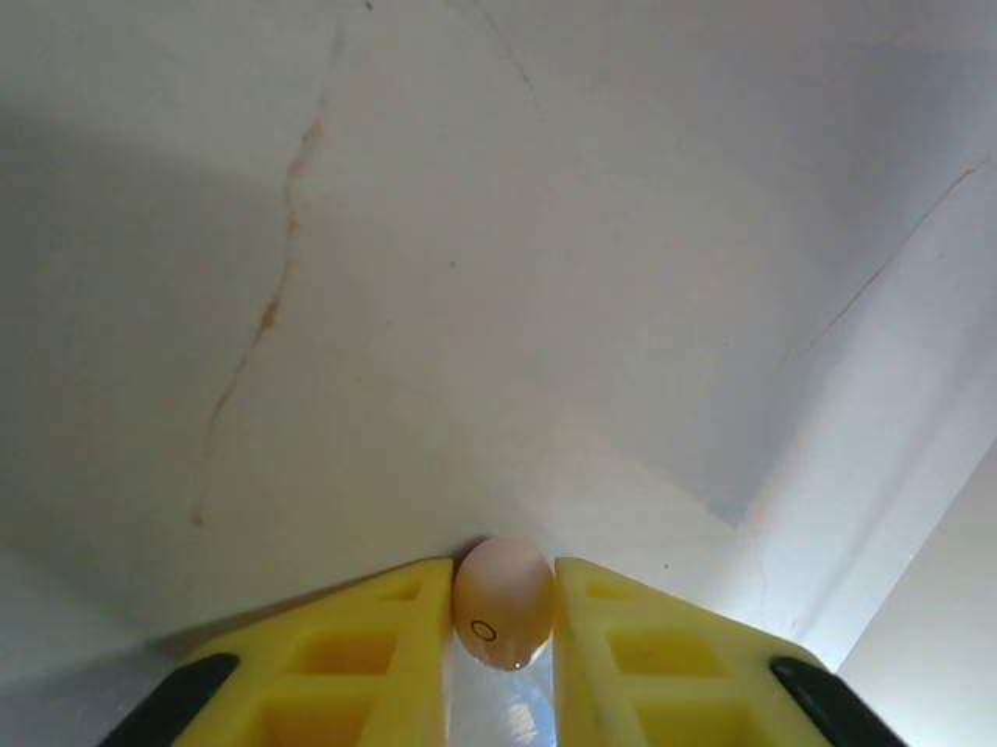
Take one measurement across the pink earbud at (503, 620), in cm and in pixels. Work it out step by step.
Physical size ≈ 1.9 cm
Endpoints: (503, 537), (503, 669)
Apparent size = 669 - 537 = 132 px
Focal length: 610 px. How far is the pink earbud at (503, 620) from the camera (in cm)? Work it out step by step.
Distance from the camera = focal length × physical size / apparent size = 610 × 1.9 / 132 = 8.8 cm
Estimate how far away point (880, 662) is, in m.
0.44
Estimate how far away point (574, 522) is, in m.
0.11
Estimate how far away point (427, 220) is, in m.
0.06
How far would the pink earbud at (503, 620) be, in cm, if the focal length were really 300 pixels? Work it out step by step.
Distance from the camera = focal length × physical size / apparent size = 300 × 1.9 / 132 = 4.3 cm
